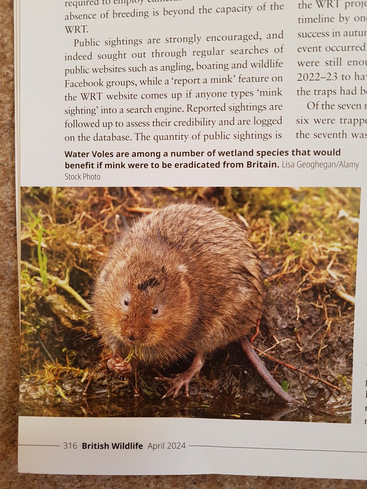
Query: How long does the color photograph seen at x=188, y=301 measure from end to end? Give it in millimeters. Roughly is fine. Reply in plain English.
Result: Tip to tip, the color photograph seen at x=188, y=301 measures about 108 millimetres.
